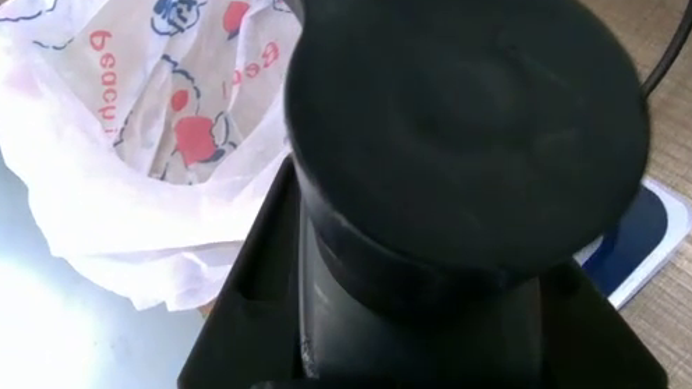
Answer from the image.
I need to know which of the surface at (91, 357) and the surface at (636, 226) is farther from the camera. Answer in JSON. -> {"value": "surface at (91, 357)"}
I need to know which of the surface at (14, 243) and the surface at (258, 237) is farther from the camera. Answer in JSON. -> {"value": "surface at (14, 243)"}
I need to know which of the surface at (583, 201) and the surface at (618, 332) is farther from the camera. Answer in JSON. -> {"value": "surface at (618, 332)"}
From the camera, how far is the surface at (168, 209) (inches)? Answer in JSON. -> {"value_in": 9.8}
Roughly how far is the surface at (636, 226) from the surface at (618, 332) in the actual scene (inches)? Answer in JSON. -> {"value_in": 2.7}
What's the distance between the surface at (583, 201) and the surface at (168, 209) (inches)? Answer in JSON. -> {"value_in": 9.4}
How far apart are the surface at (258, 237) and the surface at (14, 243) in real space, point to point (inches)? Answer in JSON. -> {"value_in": 80.5}
